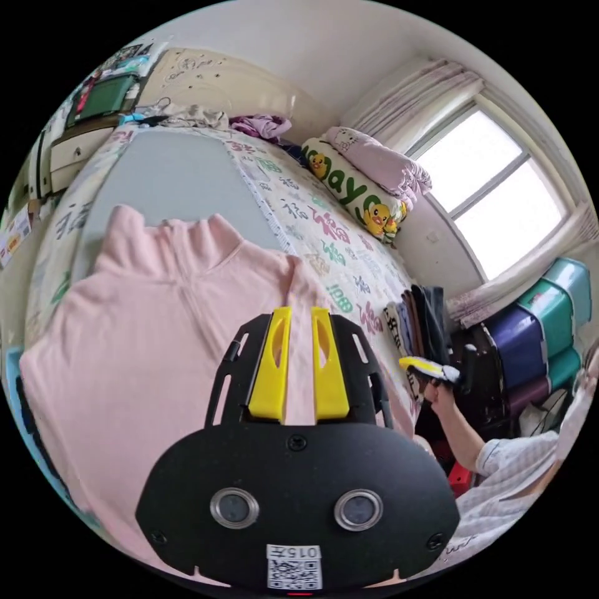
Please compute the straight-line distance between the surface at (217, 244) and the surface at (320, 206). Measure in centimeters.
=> 68.2
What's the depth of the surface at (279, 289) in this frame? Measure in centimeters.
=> 35.3
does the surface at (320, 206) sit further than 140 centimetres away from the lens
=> Nope.
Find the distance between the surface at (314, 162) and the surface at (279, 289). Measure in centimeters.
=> 129.8
